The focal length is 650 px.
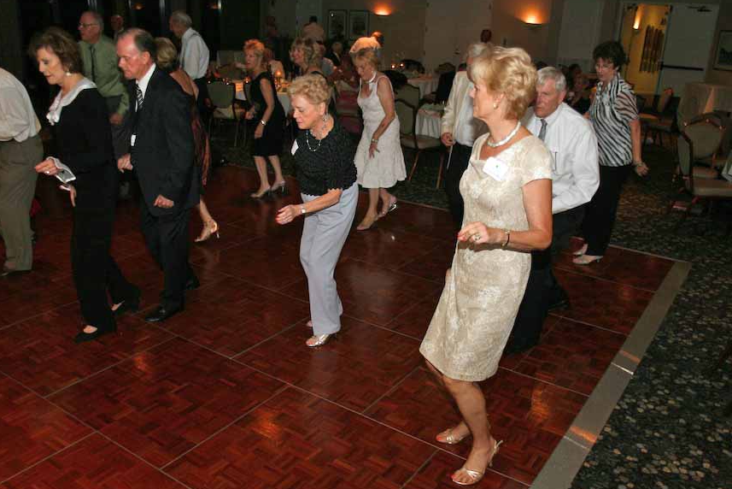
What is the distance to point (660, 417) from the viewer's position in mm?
3127

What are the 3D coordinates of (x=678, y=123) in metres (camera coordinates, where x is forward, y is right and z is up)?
(7.63, 3.68, 1.42)

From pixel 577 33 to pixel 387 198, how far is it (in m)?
10.8

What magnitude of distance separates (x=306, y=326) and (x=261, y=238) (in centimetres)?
164

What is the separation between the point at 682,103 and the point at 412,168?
24.0 ft

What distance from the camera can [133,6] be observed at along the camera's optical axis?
1347cm

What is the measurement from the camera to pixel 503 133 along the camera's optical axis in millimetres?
2108

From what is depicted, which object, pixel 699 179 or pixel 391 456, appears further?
pixel 699 179

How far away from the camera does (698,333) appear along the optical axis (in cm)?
401

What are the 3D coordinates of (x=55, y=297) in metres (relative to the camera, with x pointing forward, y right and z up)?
(4.08, -1.96, -0.34)

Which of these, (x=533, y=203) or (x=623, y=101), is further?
(x=623, y=101)

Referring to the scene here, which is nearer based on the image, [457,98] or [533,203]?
[533,203]

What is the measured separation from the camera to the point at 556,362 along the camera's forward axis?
358 cm

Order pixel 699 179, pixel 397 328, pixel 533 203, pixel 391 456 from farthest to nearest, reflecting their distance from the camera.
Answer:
pixel 699 179
pixel 397 328
pixel 391 456
pixel 533 203

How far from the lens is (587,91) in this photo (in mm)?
9536

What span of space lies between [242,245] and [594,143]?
2873mm

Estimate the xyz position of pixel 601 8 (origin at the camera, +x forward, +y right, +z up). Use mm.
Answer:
(14377, 5232, 5223)

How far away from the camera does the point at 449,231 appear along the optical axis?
18.7 feet

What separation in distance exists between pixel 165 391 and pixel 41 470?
2.22 ft

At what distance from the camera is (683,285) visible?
4.76 metres

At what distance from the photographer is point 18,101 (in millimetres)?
3892

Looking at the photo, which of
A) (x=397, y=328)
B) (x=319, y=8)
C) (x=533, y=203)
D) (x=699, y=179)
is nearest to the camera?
(x=533, y=203)

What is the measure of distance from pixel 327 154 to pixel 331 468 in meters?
1.45
